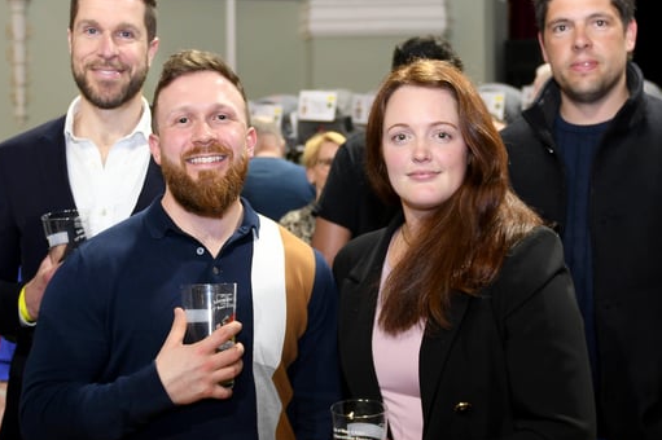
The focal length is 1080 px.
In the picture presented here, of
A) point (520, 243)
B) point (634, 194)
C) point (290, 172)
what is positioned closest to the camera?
point (520, 243)

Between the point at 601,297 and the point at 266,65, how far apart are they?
894 centimetres

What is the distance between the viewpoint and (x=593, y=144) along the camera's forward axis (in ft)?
8.07

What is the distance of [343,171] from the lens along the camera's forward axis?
3.14m

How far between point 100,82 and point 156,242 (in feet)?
1.94

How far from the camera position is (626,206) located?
2363mm

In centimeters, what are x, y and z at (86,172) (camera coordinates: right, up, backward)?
(-55, 11, -243)

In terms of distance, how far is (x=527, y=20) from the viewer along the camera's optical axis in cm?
1131

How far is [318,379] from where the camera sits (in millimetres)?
2030

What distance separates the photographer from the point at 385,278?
6.61 feet

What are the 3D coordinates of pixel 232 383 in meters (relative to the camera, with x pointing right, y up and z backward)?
(-0.17, -0.28, -1.83)

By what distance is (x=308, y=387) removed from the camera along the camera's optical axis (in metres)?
2.03

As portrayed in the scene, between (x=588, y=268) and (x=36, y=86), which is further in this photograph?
(x=36, y=86)

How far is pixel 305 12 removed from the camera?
11.0 metres

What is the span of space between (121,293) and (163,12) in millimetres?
9146

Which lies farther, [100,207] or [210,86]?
[100,207]

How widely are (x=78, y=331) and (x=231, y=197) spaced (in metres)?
0.36

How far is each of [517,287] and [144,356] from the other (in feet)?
2.20

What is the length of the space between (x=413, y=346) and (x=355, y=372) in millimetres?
122

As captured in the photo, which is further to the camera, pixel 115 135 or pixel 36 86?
pixel 36 86

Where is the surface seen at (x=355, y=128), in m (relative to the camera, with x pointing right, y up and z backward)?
(0.19, 0.72, -8.50)

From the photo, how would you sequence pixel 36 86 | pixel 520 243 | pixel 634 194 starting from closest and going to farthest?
pixel 520 243, pixel 634 194, pixel 36 86

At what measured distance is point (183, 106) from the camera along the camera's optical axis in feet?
6.62
